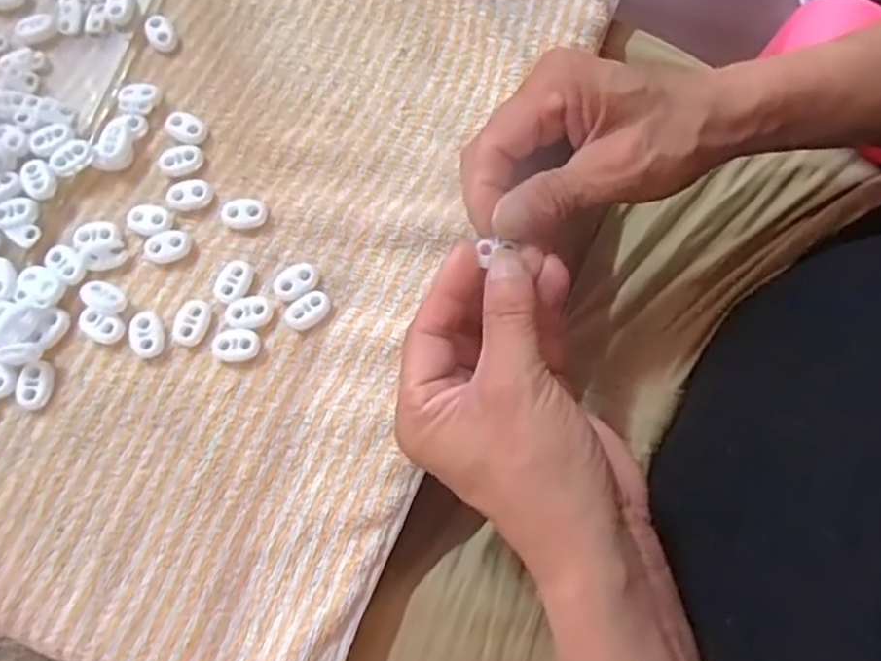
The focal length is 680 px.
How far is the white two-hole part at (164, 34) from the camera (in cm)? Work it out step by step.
Edges: (162, 14), (162, 53)
True size ≈ 2.1 cm
Apparent size = 53 - 14 = 39 px
Distance from the camera = focal length × true size / apparent size = 680 × 2.1 / 39 = 36.6 cm
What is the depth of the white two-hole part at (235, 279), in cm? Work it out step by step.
Edges: (231, 261), (231, 303)
True size ≈ 2.1 cm
Apparent size = 303 - 261 = 42 px
Distance from the camera = focal length × true size / apparent size = 680 × 2.1 / 42 = 34.0 cm
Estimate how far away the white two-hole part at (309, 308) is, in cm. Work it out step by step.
Edges: (286, 324), (329, 297)
True size ≈ 2.5 cm
Apparent size = √((329 - 286)² + (324 - 297)²) = 51 px
Distance from the camera = focal length × true size / apparent size = 680 × 2.5 / 51 = 33.3 cm
